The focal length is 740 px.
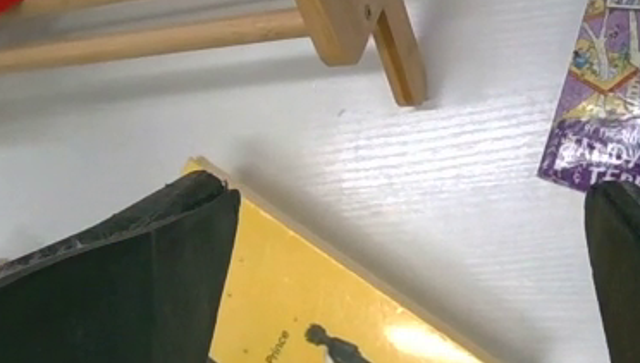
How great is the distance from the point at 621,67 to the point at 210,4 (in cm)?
26.2

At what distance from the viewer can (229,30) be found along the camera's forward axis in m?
0.362

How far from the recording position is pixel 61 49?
411mm

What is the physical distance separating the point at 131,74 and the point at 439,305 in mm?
254

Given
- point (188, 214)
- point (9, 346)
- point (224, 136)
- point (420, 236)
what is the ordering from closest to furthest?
1. point (9, 346)
2. point (188, 214)
3. point (420, 236)
4. point (224, 136)

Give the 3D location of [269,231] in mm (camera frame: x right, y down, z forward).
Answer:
(-25, 25, 403)

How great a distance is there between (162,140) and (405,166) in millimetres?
166

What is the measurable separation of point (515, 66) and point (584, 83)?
46 mm

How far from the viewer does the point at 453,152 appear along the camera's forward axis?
407mm

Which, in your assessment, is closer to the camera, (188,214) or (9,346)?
(9,346)

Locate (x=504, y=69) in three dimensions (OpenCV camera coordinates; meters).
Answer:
(0.102, -0.061, 0.394)

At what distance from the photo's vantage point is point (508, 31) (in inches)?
15.52

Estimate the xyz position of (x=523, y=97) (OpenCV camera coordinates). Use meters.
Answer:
(0.111, -0.045, 0.389)

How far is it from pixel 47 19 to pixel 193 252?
457 mm

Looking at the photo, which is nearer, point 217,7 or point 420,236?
point 420,236

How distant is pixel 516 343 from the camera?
38.8 centimetres

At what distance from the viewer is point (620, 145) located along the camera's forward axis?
34.7 centimetres

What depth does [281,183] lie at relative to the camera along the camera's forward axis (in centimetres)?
45.3

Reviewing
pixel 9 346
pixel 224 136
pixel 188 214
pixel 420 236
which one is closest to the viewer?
pixel 9 346

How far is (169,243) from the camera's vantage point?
0.118 metres

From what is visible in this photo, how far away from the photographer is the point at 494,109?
1.301ft

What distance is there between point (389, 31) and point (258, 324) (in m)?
0.169

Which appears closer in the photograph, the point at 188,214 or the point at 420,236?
the point at 188,214
